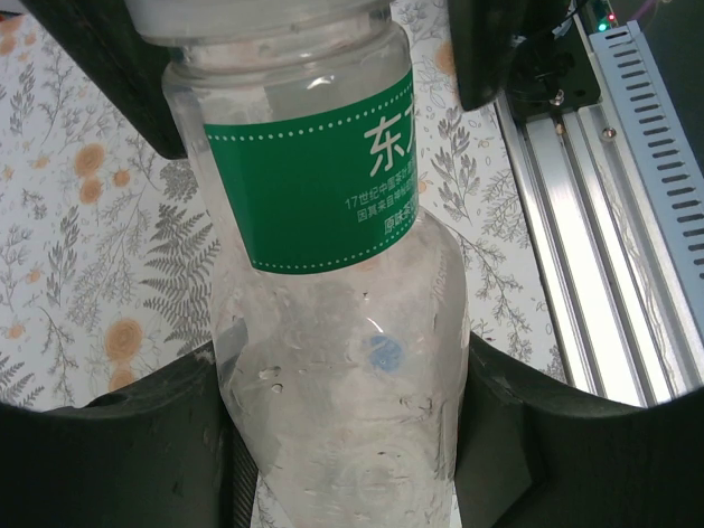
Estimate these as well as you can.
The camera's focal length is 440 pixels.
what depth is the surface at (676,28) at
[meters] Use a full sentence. The range from the camera to the surface at (676,28) is 0.368 m.
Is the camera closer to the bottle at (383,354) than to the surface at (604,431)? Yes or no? no
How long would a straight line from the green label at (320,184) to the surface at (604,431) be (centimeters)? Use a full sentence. A string stretched from the green label at (320,184) to the surface at (604,431) would measure 4.7 cm.
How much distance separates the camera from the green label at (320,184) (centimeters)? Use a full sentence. The green label at (320,184) appears at a camera distance of 6.3 cm.
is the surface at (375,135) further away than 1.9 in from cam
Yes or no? yes
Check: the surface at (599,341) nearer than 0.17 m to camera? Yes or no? no
